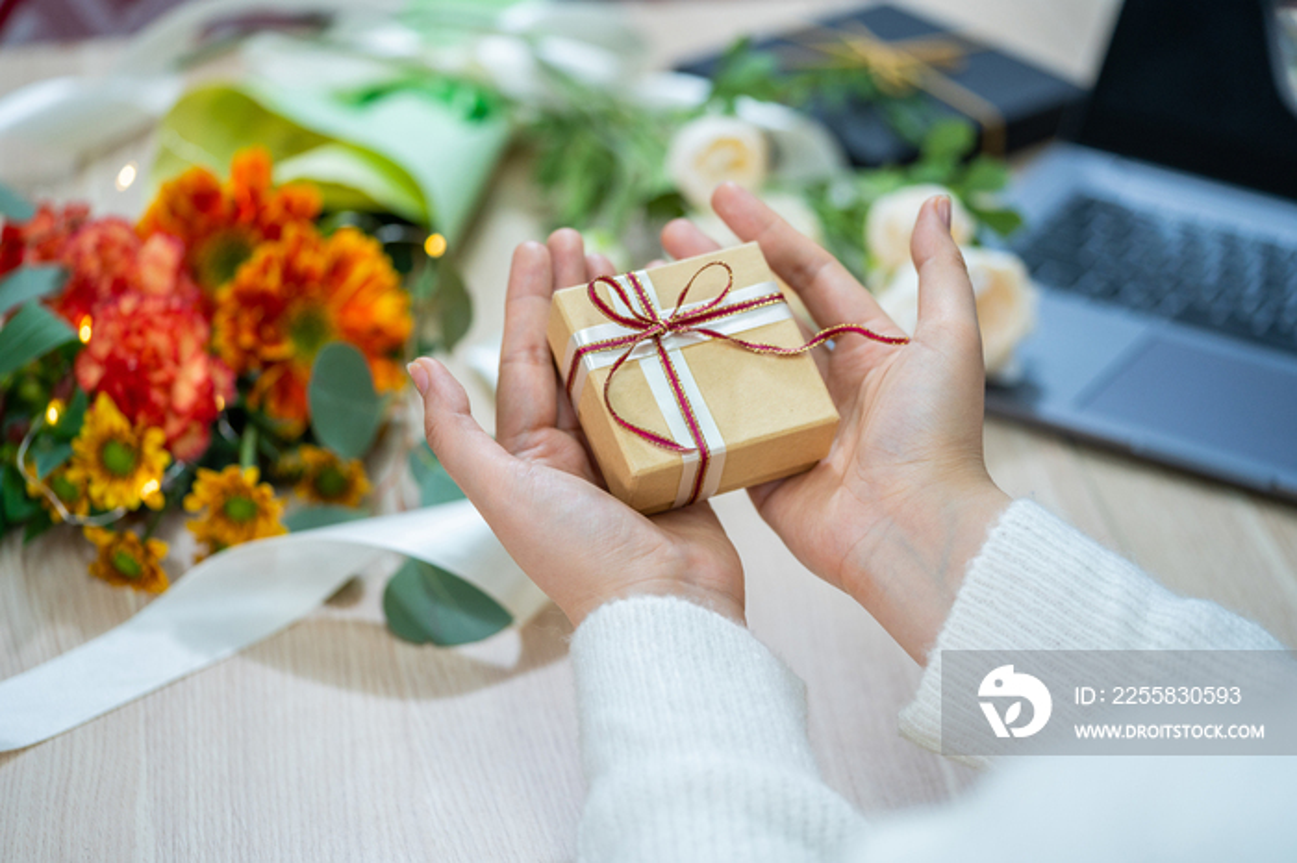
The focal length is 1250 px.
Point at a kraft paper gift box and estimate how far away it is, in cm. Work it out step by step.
Pixel: (708, 376)
Endpoints: (549, 332), (834, 432)
Apparent size = sqrt((834 - 549)**2 + (432 - 332)**2) = 302 px
Real size ~ 9.3 cm
Distance = focal length * real size / apparent size = 1250 * 9.3 / 302 = 38.5 cm
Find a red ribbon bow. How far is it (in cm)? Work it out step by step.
Pixel: (682, 325)
Endpoints: (571, 365), (908, 339)
Apparent size = sqrt((908 - 571)**2 + (365 - 339)**2) = 338 px
Real size ~ 10.6 cm
Distance = focal length * real size / apparent size = 1250 * 10.6 / 338 = 39.2 cm
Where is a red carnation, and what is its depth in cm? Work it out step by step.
Pixel: (158, 367)
Endpoints: (104, 302), (210, 437)
Apparent size = sqrt((210 - 104)**2 + (437 - 302)**2) = 172 px
Real size ~ 5.5 cm
Distance = focal length * real size / apparent size = 1250 * 5.5 / 172 = 40.0 cm
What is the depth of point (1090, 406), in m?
0.491
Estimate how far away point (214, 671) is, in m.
0.401
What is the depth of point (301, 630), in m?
0.413
